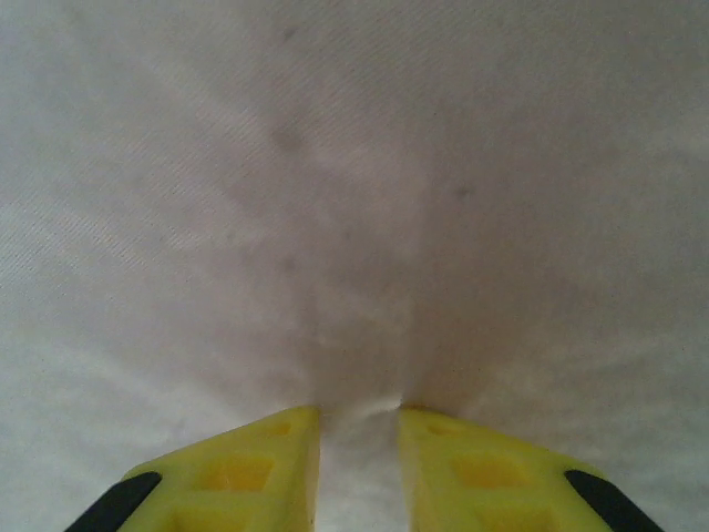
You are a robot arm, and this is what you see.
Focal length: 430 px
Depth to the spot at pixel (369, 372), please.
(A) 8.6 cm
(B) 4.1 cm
(A) 8.6 cm
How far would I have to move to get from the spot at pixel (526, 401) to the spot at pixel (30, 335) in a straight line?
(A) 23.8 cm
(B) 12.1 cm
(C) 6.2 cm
(B) 12.1 cm
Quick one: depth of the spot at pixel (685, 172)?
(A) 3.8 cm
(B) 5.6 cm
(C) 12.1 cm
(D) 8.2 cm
(B) 5.6 cm
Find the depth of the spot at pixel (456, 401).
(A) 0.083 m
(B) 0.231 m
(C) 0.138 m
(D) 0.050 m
(A) 0.083 m
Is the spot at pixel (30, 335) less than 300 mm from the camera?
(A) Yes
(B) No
(A) Yes
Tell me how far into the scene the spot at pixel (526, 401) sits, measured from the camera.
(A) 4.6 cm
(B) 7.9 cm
(B) 7.9 cm
